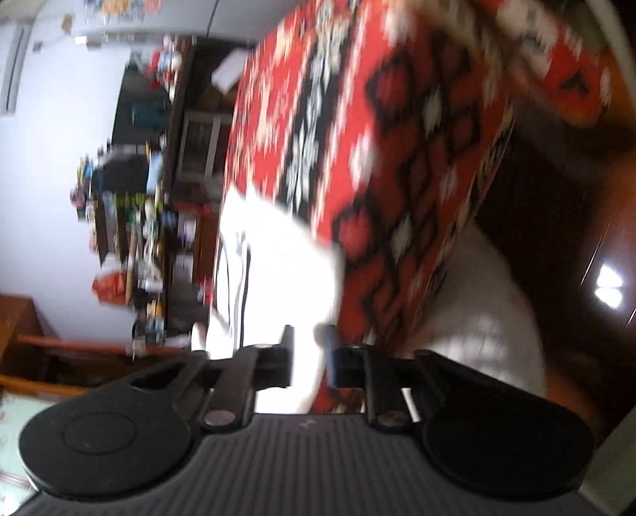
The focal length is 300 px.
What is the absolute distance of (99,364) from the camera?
221.0cm

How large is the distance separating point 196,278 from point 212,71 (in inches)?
55.39

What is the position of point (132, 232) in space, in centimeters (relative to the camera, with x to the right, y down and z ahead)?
(-130.3, -22.2, 194.9)

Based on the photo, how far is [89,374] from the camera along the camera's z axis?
2.231 m

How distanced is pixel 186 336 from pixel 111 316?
843 mm

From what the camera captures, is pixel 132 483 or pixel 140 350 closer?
pixel 132 483

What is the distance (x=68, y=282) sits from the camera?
1.976 m

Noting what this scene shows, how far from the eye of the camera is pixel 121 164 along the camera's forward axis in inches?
57.08

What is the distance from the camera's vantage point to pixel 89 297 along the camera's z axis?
211.0cm

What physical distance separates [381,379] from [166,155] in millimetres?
1706

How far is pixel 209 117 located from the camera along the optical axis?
1.698 meters

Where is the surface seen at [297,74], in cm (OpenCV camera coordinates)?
(-0.7, -14.9, 20.1)

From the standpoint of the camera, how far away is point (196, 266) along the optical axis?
198.1 centimetres

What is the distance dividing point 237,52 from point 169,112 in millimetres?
503

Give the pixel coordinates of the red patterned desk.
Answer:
[358, 131]

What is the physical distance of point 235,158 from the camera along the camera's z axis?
1.495 ft

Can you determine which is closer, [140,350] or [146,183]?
[146,183]
